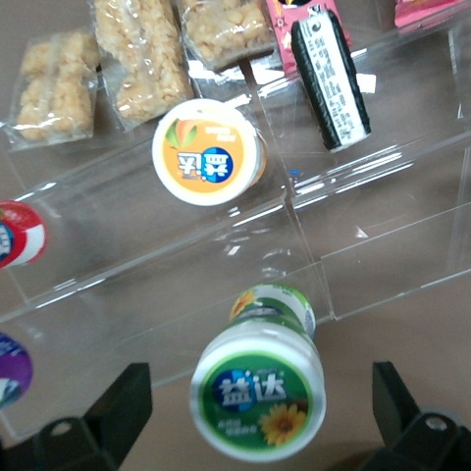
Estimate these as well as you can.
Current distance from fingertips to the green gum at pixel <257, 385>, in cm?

0.9 cm

